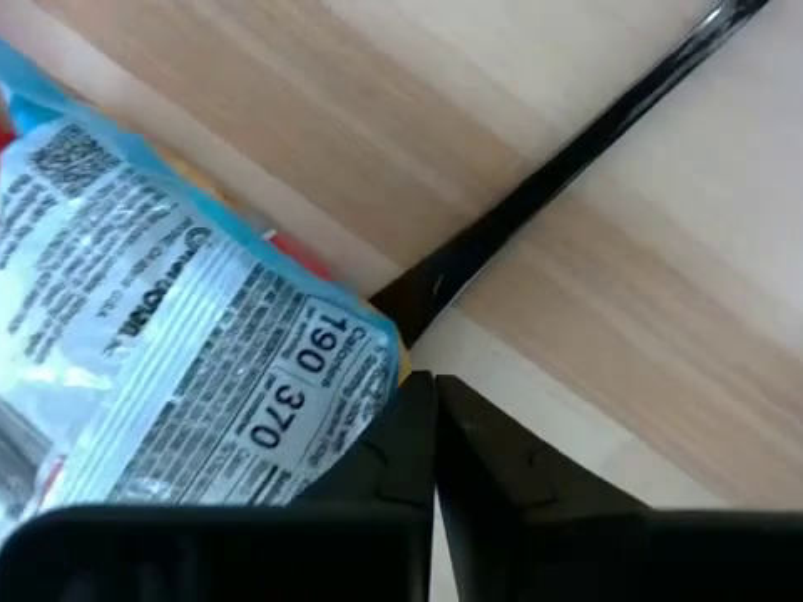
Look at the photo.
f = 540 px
(1) Which way along the left-right axis of the frame is the hand from the food packet located at <168, 373>?
Solution: right
(2) Measured against the black spoon located at <427, 286>, does the food packet located at <168, 373> sit left or right in the frame?
Solution: left
